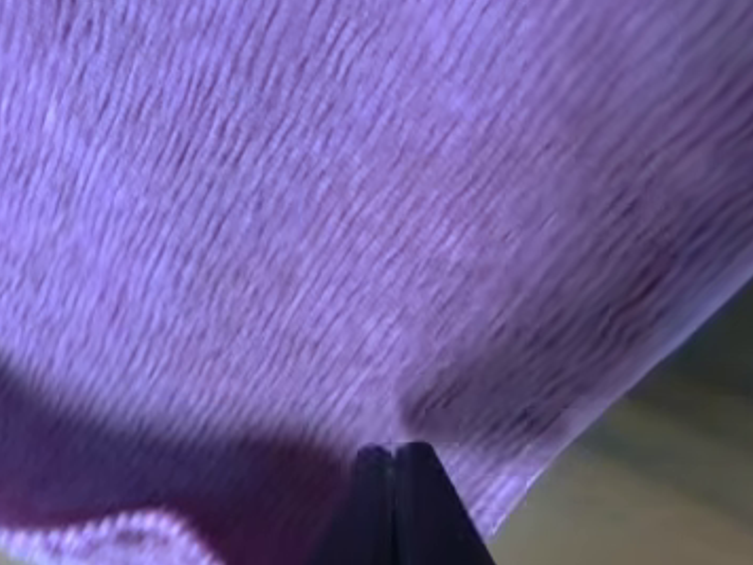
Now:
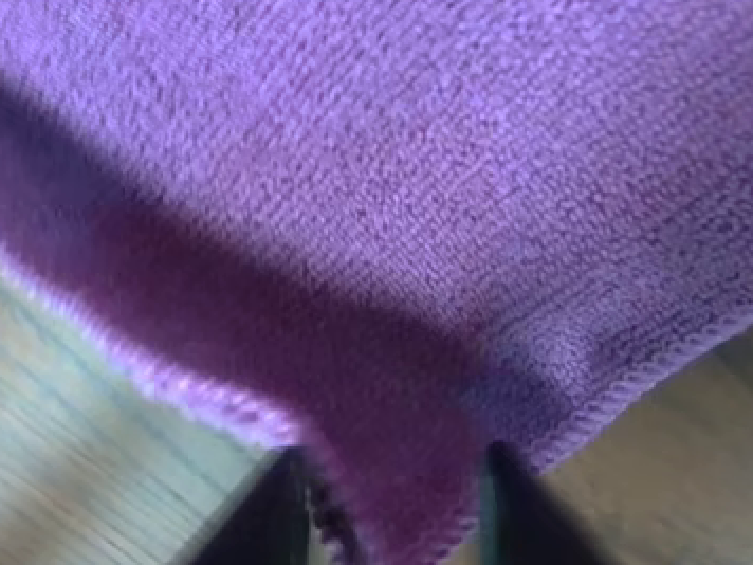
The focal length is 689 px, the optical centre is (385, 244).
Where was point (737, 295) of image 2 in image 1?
[581, 387]
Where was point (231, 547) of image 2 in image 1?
on the gripper
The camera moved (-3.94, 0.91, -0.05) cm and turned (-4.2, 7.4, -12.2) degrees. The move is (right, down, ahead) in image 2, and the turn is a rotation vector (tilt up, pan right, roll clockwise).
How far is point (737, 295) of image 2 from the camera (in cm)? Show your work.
In image 1: (581, 387)
Lens distortion: small
Without the rotation = (581, 387) rotated by (4.2, -7.4, 12.2) degrees = (459, 360)
Parallax in x = 459 - 737 = -278 px
Pixels from centre = 459 - 385 = 74 px
Depth = (focal length × move right - pixels from centre × move ahead) / parallax = (689 × (-3.94) - 74 × (-0.05)) / (-278) = (-2714.66 - (-3.7)) / (-278) = -2710.96 / (-278) = 9.8 cm
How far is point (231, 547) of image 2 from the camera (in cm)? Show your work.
In image 1: it moves with the camera, so can't triangulate
Depth ≈ 6.5 cm
